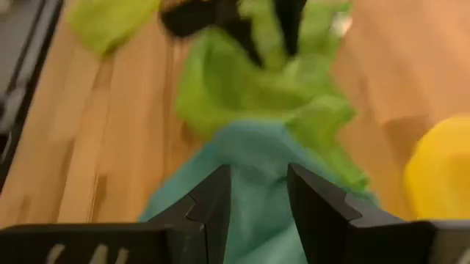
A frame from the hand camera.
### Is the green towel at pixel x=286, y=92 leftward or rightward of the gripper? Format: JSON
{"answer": "right"}

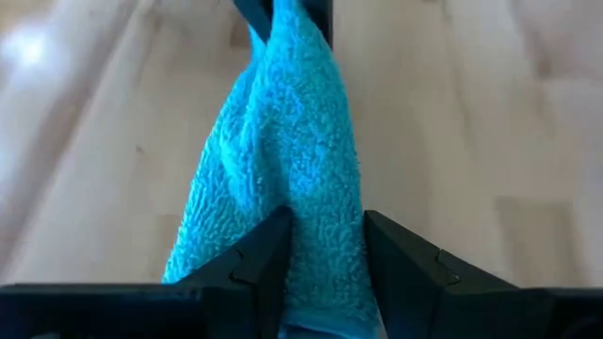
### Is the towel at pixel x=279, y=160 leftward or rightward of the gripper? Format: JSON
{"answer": "left"}

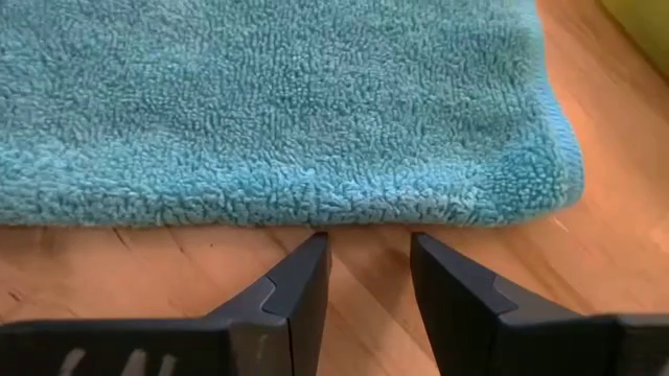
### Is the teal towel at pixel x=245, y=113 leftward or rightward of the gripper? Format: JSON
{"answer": "left"}

